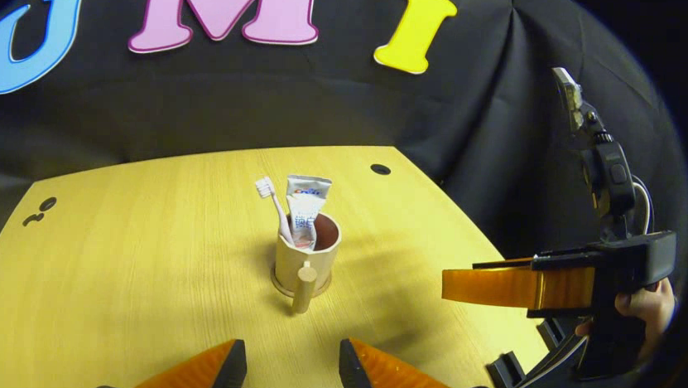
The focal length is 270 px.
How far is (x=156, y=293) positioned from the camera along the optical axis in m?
0.265

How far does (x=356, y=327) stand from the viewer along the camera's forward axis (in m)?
0.305

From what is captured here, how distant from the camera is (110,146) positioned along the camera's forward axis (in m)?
0.426

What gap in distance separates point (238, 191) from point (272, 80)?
0.902ft

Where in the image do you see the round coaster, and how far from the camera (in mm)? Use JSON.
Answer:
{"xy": [276, 283], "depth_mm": 334}

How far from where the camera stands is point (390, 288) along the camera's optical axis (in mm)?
373

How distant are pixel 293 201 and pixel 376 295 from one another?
197 millimetres

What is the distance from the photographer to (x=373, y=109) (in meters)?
0.660

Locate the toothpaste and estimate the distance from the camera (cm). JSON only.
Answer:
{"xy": [305, 209], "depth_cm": 30.5}

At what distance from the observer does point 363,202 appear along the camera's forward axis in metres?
0.542

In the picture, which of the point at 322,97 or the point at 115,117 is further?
the point at 322,97

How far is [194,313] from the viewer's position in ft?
0.858

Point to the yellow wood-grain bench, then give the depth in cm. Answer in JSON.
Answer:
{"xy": [113, 271], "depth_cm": 26.5}

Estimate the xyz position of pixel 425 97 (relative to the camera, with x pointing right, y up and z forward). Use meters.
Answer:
(0.228, 0.296, 0.651)

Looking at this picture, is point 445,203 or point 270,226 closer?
point 270,226

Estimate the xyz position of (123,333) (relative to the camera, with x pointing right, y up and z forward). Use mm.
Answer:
(-266, -190, 197)

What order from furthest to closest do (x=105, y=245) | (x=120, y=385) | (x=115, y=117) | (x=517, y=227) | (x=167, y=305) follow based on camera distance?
(x=517, y=227), (x=115, y=117), (x=105, y=245), (x=167, y=305), (x=120, y=385)

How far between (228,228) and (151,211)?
162 millimetres

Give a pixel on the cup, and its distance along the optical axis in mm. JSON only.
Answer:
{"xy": [315, 258], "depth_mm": 290}

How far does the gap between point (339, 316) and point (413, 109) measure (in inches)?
23.79

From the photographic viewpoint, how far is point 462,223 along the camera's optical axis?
0.563 meters
